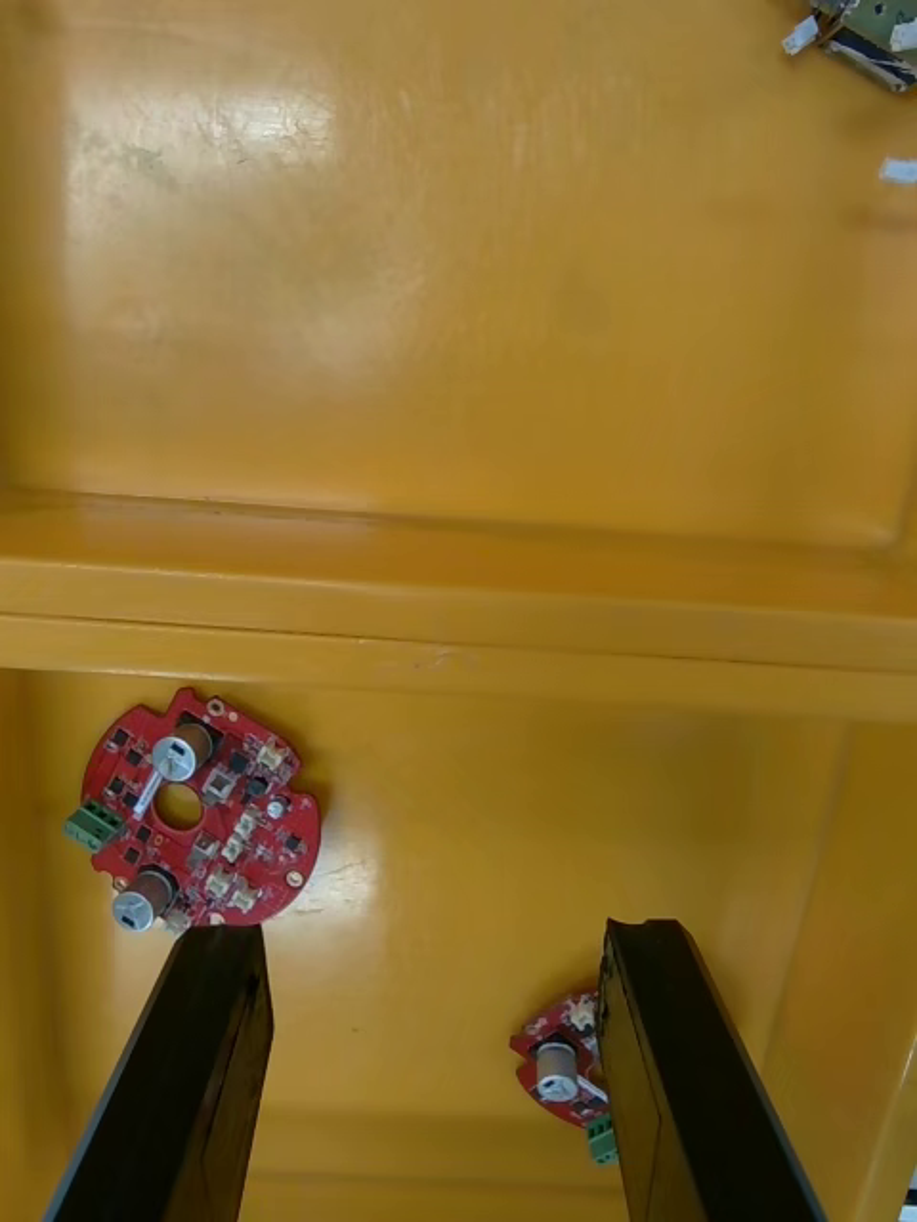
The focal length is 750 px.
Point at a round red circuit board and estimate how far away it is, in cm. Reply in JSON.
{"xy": [237, 860], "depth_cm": 27.2}
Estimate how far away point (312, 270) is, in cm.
22.8
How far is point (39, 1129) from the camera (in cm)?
30.5
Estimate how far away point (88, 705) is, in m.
0.270
